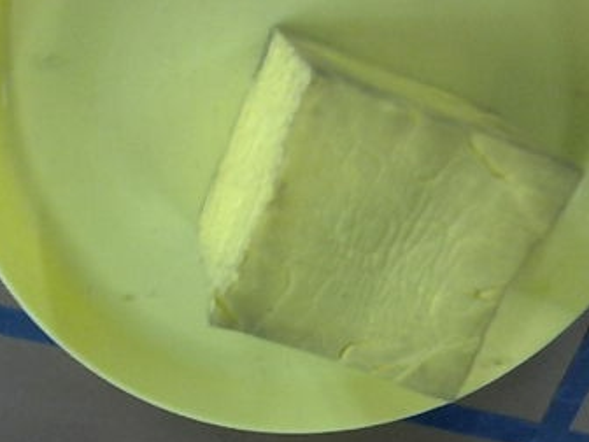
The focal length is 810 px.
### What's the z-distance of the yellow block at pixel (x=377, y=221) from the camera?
0.168 m

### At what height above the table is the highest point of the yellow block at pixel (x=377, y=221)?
0.063 m

